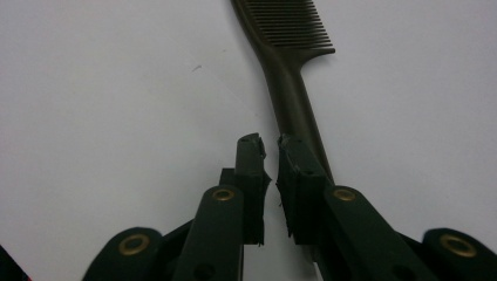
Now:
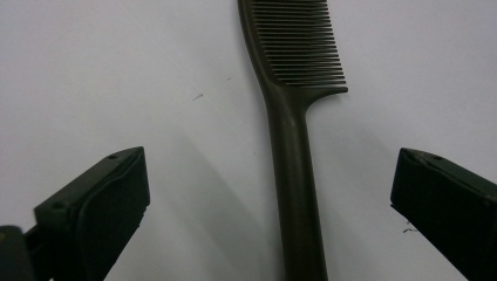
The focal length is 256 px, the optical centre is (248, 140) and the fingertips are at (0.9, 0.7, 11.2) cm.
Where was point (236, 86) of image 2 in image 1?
[231, 56]
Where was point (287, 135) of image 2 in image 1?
[285, 85]
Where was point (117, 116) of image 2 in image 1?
[119, 89]
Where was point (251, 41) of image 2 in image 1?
[242, 14]
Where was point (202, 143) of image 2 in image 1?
[204, 108]
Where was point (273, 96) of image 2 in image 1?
[268, 56]
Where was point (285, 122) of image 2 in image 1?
[281, 76]
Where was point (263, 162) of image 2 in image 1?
[265, 121]
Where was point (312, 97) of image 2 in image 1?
[304, 57]
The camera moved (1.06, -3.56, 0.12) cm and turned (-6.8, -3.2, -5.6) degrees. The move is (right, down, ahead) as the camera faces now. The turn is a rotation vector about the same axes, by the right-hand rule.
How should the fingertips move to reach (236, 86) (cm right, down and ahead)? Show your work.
In image 1: (231, 56)
Lens distortion: small
Without the rotation = (231, 56) rotated by (6.8, 3.2, 5.6) degrees = (255, 20)
Parallax in y = 20 - 86 = -66 px
Pixels from centre = 20 - 140 = -120 px
Depth = (focal length * move down - pixels from centre * move ahead) / parallax = (256 * (-3.56) - (-120) * 0.12) / (-66) = (-911.36 - (-14.4)) / (-66) = -896.96 / (-66) = 13.6 cm
Right of the camera = (x - centre x) * depth / focal length = (236 - 248) * 13.6 / 256 = -0.6 cm
Down from the camera = (y - centre y) * depth / focal length = (86 - 140) * 13.6 / 256 = -2.9 cm
From the fingertips = (right, down, depth) - fingertips = (-0.6, -2.9, 13.6) - (0.9, 0.7, 11.2) = (-1.5, -3.6, 2.4) cm
Between the fingers? no
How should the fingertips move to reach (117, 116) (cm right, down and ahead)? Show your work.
In image 1: (119, 89)
Lens distortion: small
Without the rotation = (119, 89) rotated by (6.8, 3.2, 5.6) degrees = (140, 46)
Parallax in y = 46 - 116 = -70 px
Pixels from centre = 46 - 140 = -94 px
Depth = (focal length * move down - pixels from centre * move ahead) / parallax = (256 * (-3.56) - (-94) * 0.12) / (-70) = (-911.36 - (-11.28)) / (-70) = -900.08 / (-70) = 12.9 cm
Right of the camera = (x - centre x) * depth / focal length = (117 - 248) * 12.9 / 256 = -6.6 cm
Down from the camera = (y - centre y) * depth / focal length = (116 - 140) * 12.9 / 256 = -1.2 cm
From the fingertips = (right, down, depth) - fingertips = (-6.6, -1.2, 12.9) - (0.9, 0.7, 11.2) = (-7.5, -1.9, 1.7) cm
Between the fingers? no
